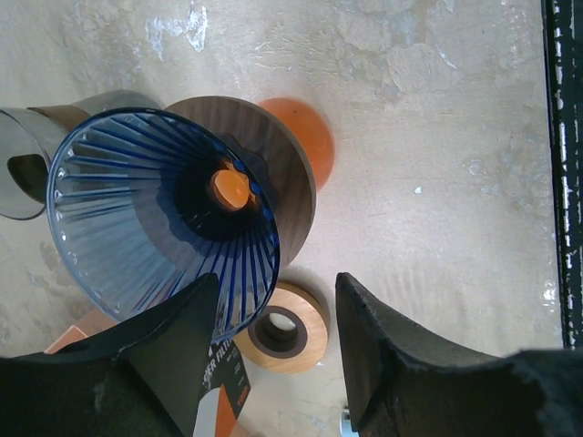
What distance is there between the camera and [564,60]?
0.786ft

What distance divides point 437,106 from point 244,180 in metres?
0.17

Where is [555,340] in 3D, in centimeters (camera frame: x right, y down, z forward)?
(23.0, 10.5, 31.1)

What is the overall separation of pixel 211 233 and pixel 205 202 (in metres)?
0.02

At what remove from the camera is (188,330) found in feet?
0.34

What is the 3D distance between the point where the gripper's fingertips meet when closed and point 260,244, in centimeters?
2.9

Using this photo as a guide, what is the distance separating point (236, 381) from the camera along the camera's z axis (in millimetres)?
382

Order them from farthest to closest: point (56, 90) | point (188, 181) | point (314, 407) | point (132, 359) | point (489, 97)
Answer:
point (314, 407) → point (56, 90) → point (489, 97) → point (188, 181) → point (132, 359)

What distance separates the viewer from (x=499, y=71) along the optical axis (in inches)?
9.93

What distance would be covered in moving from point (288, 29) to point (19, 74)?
27.3cm

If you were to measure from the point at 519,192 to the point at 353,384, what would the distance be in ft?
0.80

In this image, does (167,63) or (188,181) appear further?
(167,63)

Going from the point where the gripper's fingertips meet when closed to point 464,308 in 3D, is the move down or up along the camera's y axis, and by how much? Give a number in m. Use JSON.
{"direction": "down", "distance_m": 0.054}

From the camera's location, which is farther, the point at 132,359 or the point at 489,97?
the point at 489,97

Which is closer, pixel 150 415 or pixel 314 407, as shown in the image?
pixel 150 415

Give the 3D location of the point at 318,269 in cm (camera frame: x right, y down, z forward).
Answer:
(2.1, 4.5, 34.0)

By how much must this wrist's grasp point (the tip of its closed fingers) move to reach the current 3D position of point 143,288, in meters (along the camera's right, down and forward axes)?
(-0.062, 0.006, 0.014)

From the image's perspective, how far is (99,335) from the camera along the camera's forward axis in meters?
0.08

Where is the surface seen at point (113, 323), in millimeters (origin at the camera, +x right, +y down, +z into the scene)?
(-215, 120, 414)

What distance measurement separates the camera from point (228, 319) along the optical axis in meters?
0.15

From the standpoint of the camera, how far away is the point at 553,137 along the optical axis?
258 mm

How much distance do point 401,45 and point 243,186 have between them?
168mm

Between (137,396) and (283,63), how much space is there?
0.27m

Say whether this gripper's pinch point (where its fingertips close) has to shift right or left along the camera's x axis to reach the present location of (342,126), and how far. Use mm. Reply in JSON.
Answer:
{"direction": "right", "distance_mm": 47}

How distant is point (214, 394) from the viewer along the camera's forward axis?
34.2 cm

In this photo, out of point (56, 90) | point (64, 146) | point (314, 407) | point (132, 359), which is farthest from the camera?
point (314, 407)

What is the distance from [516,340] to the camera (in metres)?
0.32
